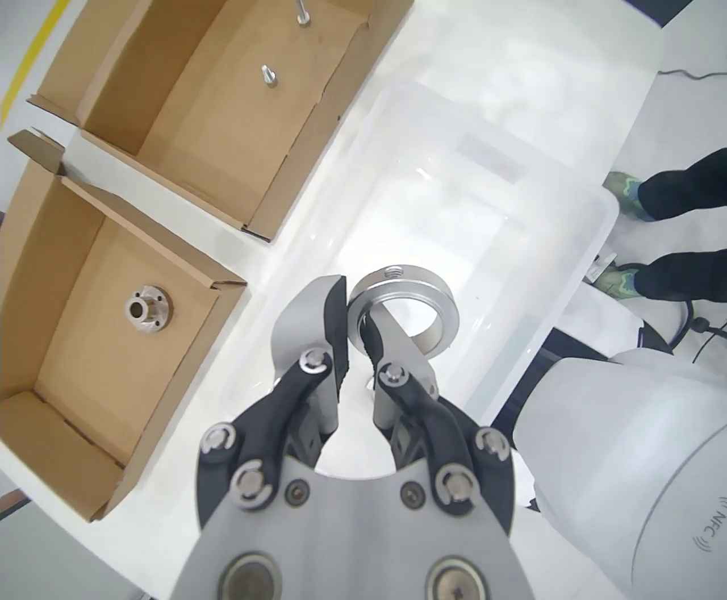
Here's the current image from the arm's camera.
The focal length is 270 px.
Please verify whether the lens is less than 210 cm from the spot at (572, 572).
Yes

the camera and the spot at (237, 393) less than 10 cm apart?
No

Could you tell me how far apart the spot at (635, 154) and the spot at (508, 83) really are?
Approximately 119.3 cm

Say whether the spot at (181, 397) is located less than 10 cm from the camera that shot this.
No

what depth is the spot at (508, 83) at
Approximately 27.5 cm

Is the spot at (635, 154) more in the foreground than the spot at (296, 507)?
No

